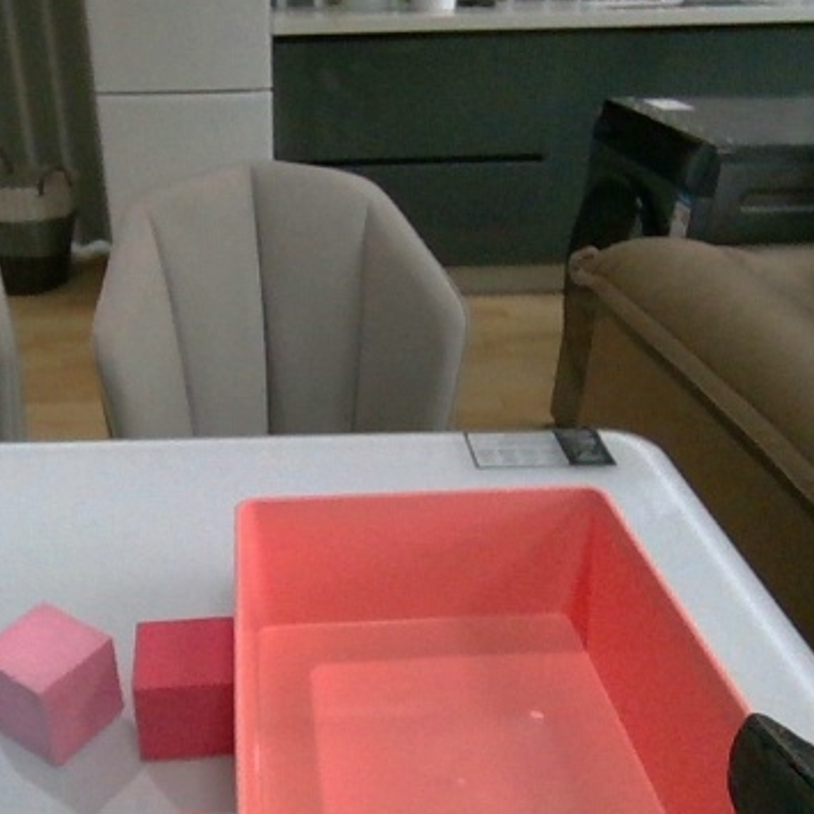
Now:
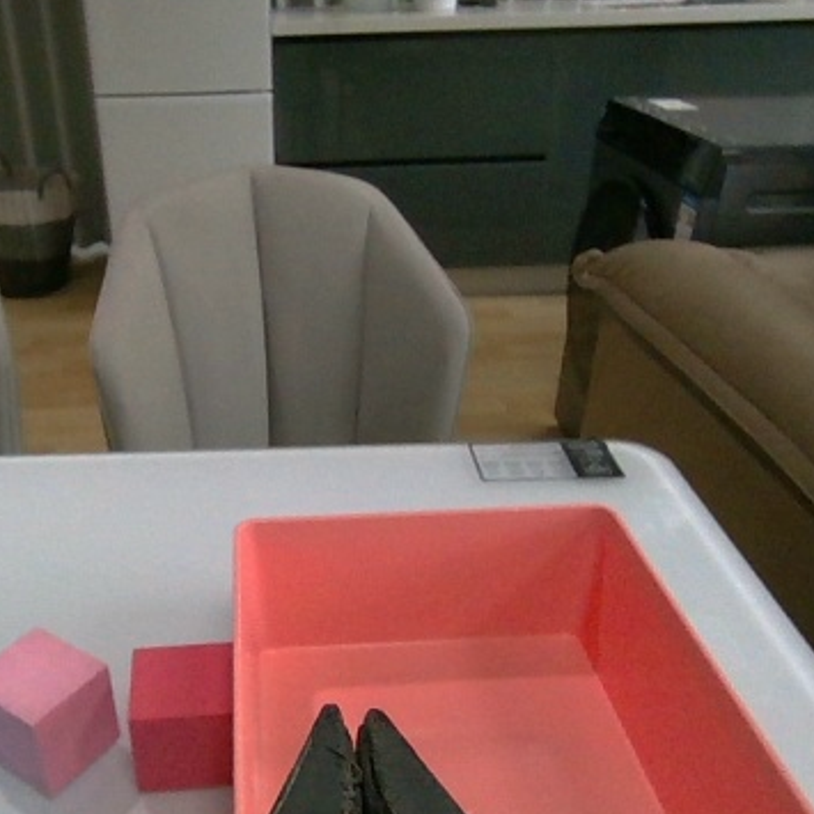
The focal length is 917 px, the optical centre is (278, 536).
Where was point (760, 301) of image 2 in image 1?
[752, 297]
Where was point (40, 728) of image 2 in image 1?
[46, 697]
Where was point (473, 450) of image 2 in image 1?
[468, 438]
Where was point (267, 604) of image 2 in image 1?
[266, 582]
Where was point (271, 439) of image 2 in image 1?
[270, 428]
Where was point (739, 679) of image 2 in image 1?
[724, 657]
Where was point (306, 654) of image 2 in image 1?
[304, 631]
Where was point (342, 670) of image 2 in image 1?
[340, 646]
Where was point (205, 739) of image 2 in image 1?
[207, 709]
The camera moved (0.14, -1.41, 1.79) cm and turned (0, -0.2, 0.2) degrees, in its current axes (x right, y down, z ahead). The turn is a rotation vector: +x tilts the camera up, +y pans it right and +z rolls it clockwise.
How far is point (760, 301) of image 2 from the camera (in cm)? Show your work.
Match in image 1: (752, 297)
Lens distortion: small
Without the rotation = (752, 297) rotated by (0, 0.2, -0.2) degrees = (755, 295)
Shift in y = 295 - 301 = -6 px, too small to triangulate
Depth by eye ≈ 131.1 cm
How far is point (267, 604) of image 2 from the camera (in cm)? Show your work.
Match in image 1: (266, 582)
Lens distortion: small
Without the rotation = (266, 582) rotated by (0, 0.2, -0.2) degrees = (269, 582)
Shift in y = 582 - 604 = -22 px
Pixels from centre = 582 - 536 = 46 px
Depth = (focal length × move down - pixels from centre × move ahead) / shift = (917 × (-1.41) - 46 × 1.79) / (-22) = (-1292.97 - 82.34) / (-22) = -1375.31 / (-22) = 62.5 cm
